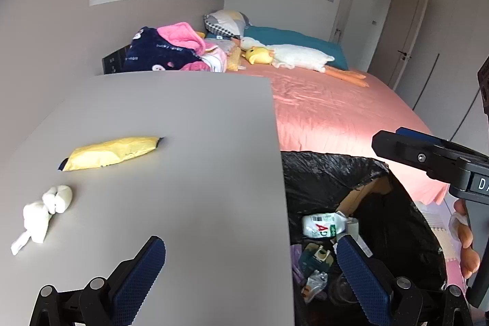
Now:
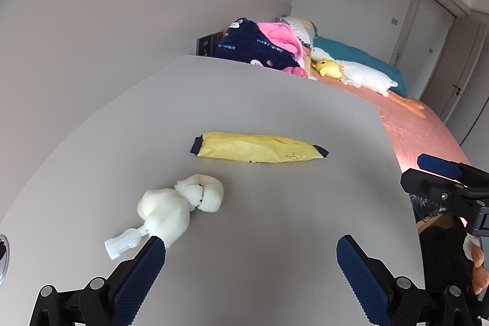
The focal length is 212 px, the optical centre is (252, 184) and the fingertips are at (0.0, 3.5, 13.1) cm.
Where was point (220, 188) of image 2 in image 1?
[68, 194]
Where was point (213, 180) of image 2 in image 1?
[64, 188]
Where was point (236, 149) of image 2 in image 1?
[87, 158]
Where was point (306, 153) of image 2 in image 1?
[141, 147]
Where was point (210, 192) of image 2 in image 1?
[58, 199]
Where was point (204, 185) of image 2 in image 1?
[56, 194]
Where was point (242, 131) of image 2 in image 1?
[99, 141]
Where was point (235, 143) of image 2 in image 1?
[85, 154]
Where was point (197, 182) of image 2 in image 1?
[54, 192]
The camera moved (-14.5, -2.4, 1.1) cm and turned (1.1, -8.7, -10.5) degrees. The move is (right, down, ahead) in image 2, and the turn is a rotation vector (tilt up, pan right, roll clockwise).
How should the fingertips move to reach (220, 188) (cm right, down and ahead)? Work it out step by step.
Match in image 1: (68, 194)
Lens distortion: too large to triangulate
Estimated depth ≈ 18.2 cm
Right of the camera = (x - centre x) · depth / focal length = (220 - 252) · 18.2 / 212 = -2.7 cm
Down from the camera = (y - centre y) · depth / focal length = (188 - 184) · 18.2 / 212 = 0.3 cm
From the fingertips = (right, down, depth) - fingertips = (-2.7, 0.3, 18.2) - (0.0, 3.5, 13.1) = (-2.7, -3.2, 5.1) cm
Between the fingers? no
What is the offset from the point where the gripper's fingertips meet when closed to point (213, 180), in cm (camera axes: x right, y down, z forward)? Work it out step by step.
Match in image 1: (64, 188)
Lens distortion: too large to triangulate
Estimated depth ≈ 18.4 cm
Right of the camera = (x - centre x) · depth / focal length = (213 - 252) · 18.4 / 212 = -3.4 cm
Down from the camera = (y - centre y) · depth / focal length = (180 - 184) · 18.4 / 212 = -0.3 cm
From the fingertips = (right, down, depth) - fingertips = (-3.4, -0.3, 18.4) - (0.0, 3.5, 13.1) = (-3.4, -3.8, 5.3) cm
Between the fingers? no
